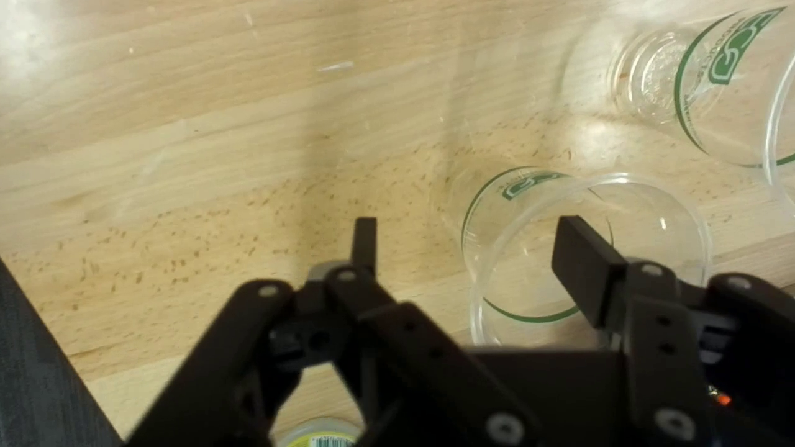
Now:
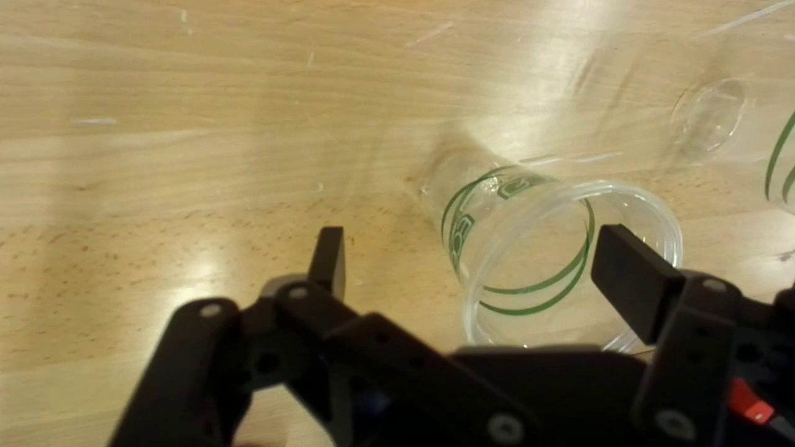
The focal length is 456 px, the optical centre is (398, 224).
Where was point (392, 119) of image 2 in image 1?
[602, 13]
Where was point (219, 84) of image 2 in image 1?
[438, 9]
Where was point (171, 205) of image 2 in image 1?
[401, 140]
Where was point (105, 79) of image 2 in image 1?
[341, 23]
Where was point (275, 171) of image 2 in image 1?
[492, 89]
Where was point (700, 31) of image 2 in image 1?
out of view
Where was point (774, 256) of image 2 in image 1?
out of view
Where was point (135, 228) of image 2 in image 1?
[371, 168]
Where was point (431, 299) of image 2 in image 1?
[654, 208]
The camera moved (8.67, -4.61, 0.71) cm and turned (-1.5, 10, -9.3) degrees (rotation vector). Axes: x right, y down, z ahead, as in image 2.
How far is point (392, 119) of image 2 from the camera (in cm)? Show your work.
Match in image 1: (602, 13)
Lens distortion: small
Corrected for the turn = (602, 13) rotated by (1.5, -10, 9.3) degrees = (544, 40)
Parallax in x = 544 - 392 = 152 px
Pixels from centre = 544 - 398 = 146 px
Depth = (focal length · move right - pixels from centre · move ahead) / parallax = (456 · 8.67 - 146 · 0.71) / 152 = (3953.52 - 103.66) / 152 = 3849.86 / 152 = 25.3 cm
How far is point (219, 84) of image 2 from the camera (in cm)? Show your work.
Match in image 1: (438, 9)
Lens distortion: small
Corrected for the turn = (438, 9) rotated by (1.5, -10, 9.3) degrees = (394, -1)
Parallax in x = 394 - 219 = 175 px
Pixels from centre = 394 - 398 = -4 px
Depth = (focal length · move right - pixels from centre · move ahead) / parallax = (456 · 8.67 - (-4) · 0.71) / 175 = (3953.52 - (-2.84)) / 175 = 3956.36 / 175 = 22.6 cm
